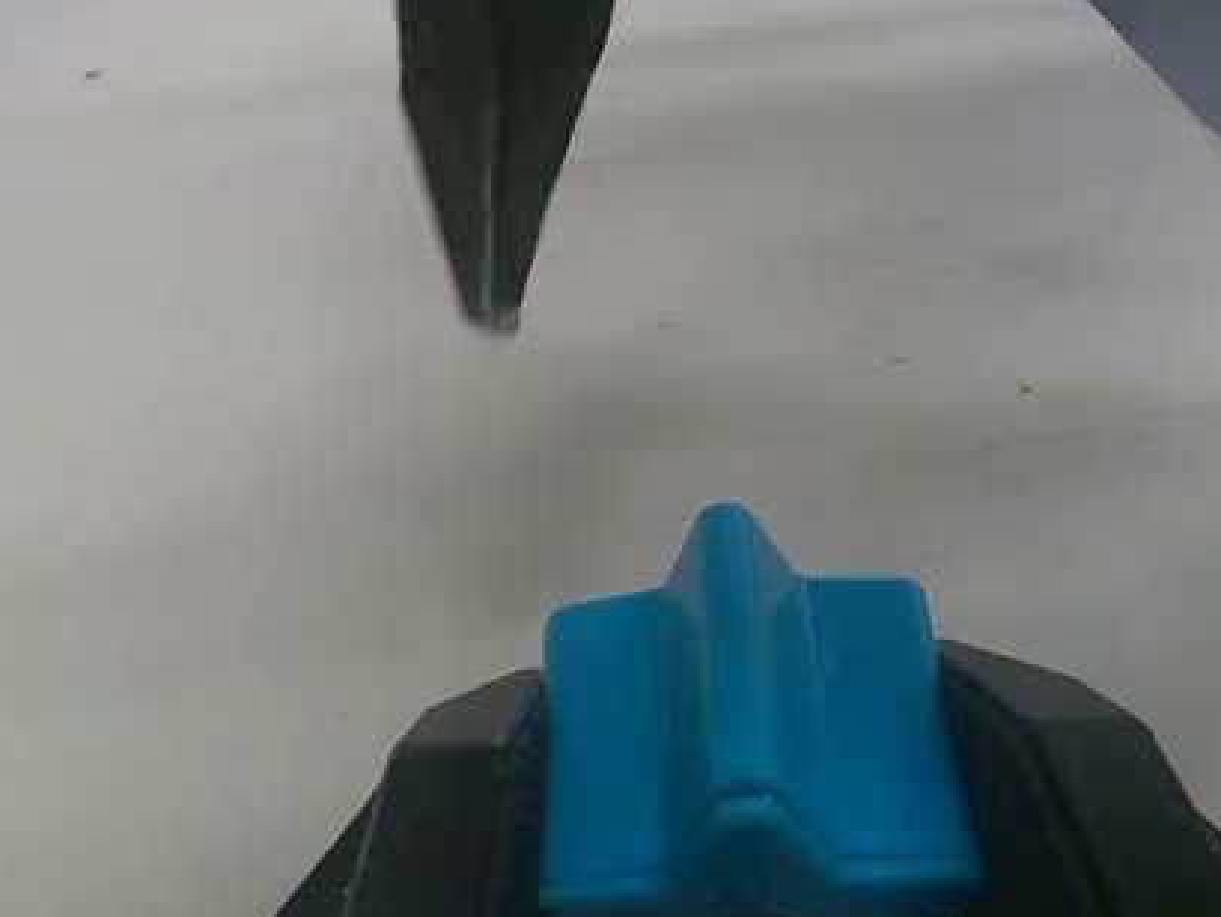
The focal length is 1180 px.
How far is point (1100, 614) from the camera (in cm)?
12.3
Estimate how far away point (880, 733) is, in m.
0.085
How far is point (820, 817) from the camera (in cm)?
7.6
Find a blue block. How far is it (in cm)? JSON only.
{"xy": [748, 742], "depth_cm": 7.5}
